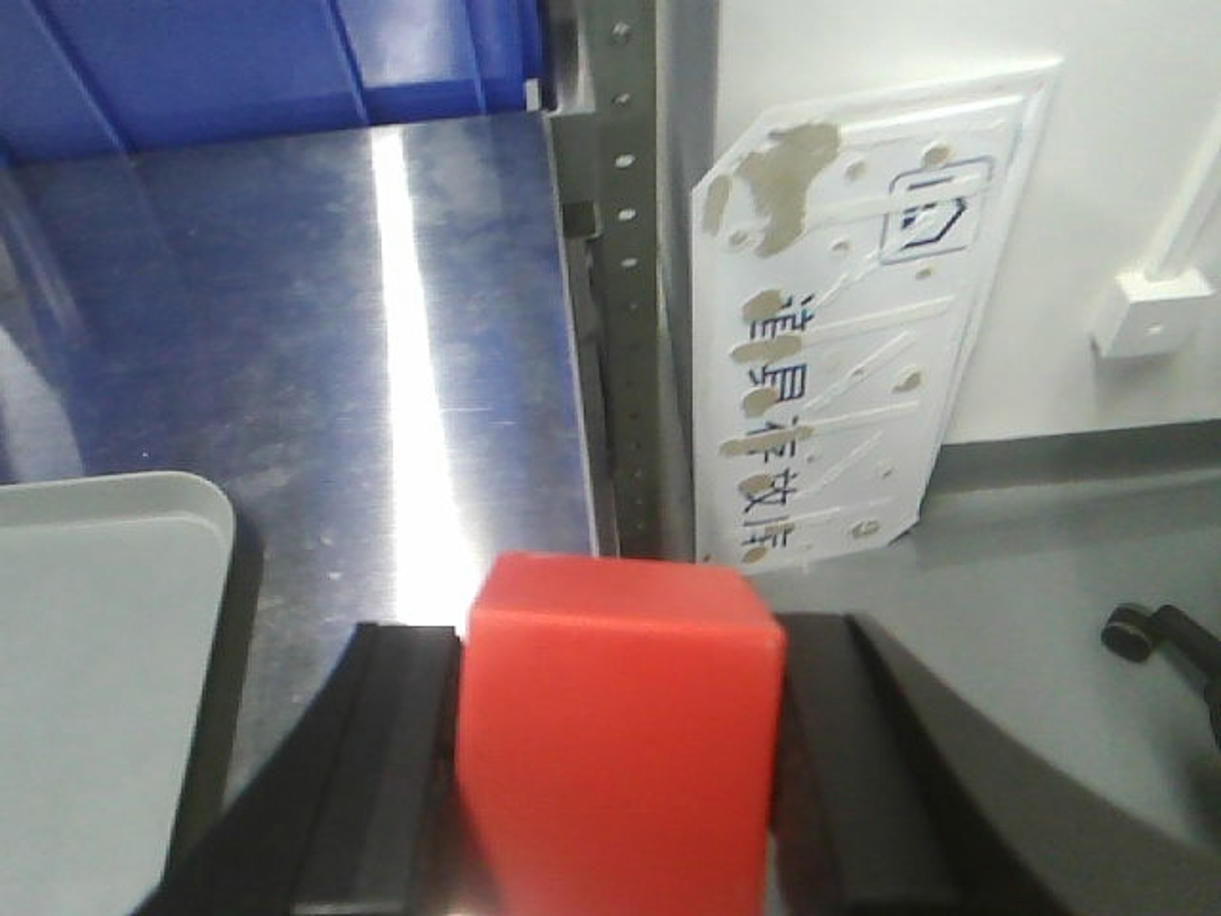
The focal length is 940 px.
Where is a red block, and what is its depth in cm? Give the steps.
Pixel: (620, 701)
Edges: (459, 731), (773, 750)
Size in the image = √((773 − 459)² + (750 − 731)²) = 315 px
True size ≈ 3.2 cm
Distance from the camera = focal length × true size / size in the image = 940 × 3.2 / 315 = 9.5 cm
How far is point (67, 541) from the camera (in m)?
0.346
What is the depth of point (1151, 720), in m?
1.046
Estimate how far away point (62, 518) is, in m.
0.348
